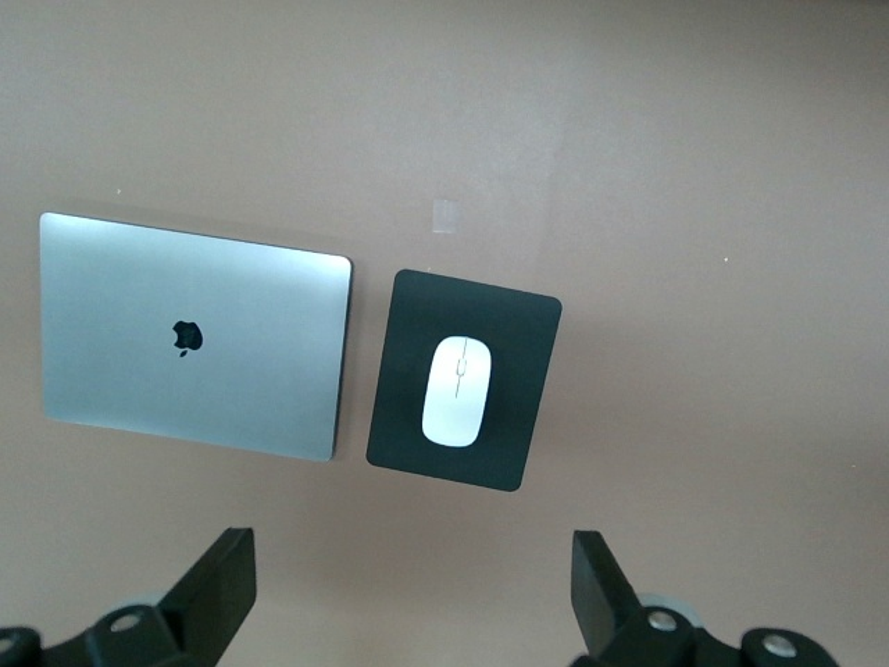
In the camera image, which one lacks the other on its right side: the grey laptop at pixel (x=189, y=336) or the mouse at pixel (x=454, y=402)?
the mouse
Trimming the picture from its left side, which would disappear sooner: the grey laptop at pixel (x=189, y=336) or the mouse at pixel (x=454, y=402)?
the grey laptop
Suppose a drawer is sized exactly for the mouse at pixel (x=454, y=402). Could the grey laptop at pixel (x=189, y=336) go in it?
no
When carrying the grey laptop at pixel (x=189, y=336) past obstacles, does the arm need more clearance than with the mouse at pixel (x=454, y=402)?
yes
